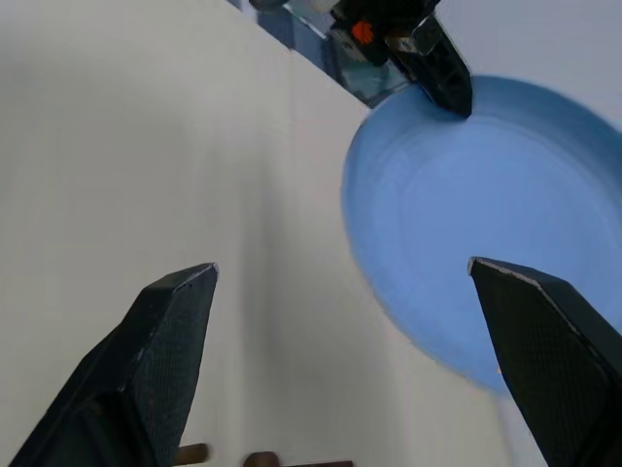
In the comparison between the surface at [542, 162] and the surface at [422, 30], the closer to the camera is the surface at [422, 30].
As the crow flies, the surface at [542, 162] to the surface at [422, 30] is 0.118 metres.
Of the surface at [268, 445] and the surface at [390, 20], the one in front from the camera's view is the surface at [390, 20].
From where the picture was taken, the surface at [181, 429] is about 0.078 metres away.
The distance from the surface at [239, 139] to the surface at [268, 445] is 0.306 metres.
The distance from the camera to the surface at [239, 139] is 0.434 metres.
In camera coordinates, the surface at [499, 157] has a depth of 0.239 metres.
